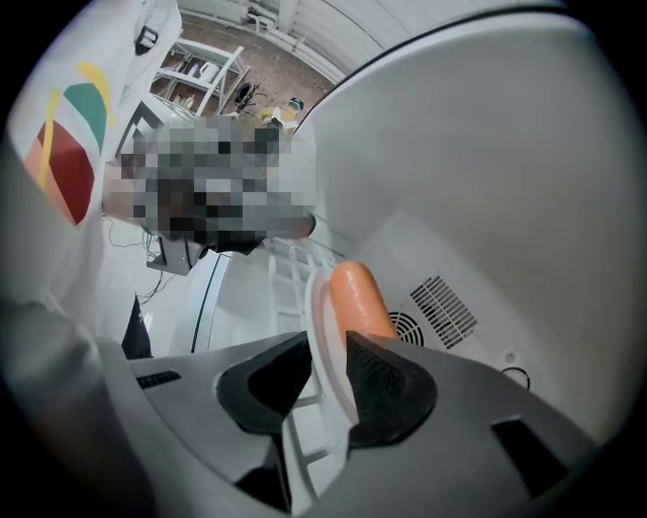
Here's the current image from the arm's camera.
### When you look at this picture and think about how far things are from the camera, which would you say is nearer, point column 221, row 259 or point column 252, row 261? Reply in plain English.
Should be point column 252, row 261.

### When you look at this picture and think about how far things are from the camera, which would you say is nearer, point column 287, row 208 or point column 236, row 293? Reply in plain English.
Should be point column 287, row 208.

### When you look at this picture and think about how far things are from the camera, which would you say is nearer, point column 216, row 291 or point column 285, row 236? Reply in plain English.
Should be point column 285, row 236.

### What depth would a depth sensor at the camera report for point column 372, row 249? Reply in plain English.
27.3 cm, roughly.

